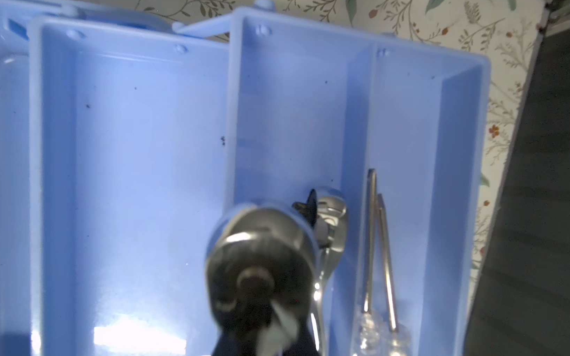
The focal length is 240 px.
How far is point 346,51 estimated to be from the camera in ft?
0.366

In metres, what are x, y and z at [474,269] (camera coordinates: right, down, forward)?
(0.227, 0.104, 0.302)

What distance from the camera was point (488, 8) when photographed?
0.281 metres

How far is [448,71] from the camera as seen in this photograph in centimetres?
12.9

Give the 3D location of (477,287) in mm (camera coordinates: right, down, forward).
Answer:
(281, 151, 370)

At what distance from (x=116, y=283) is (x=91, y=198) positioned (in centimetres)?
4.8

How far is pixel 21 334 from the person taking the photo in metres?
0.174

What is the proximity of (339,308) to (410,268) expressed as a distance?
52mm

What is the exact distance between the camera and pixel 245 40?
9.7 cm

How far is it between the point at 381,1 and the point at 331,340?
0.283m

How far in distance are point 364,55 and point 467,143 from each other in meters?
0.068

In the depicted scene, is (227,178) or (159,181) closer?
(227,178)

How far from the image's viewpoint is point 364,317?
0.124 meters

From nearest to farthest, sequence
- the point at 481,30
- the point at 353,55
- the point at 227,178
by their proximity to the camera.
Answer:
1. the point at 227,178
2. the point at 353,55
3. the point at 481,30

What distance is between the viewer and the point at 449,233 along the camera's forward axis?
0.436ft

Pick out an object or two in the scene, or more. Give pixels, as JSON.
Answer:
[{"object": "blurred chrome ratchet", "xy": [258, 260]}]

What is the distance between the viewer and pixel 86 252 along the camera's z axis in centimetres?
12.2

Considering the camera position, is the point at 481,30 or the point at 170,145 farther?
the point at 481,30
